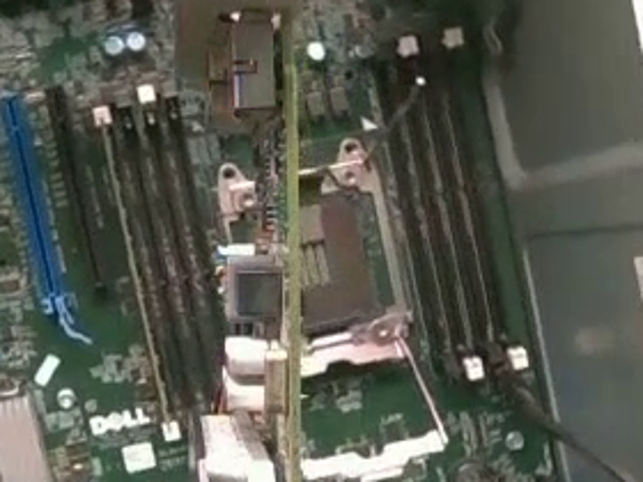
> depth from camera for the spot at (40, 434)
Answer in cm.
38.1 centimetres
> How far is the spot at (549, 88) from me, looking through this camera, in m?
0.374 metres
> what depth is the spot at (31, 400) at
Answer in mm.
383 millimetres
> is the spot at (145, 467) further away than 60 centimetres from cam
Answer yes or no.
no
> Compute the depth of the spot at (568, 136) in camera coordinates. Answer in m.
0.367 metres
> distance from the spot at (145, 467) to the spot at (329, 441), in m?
0.084 metres
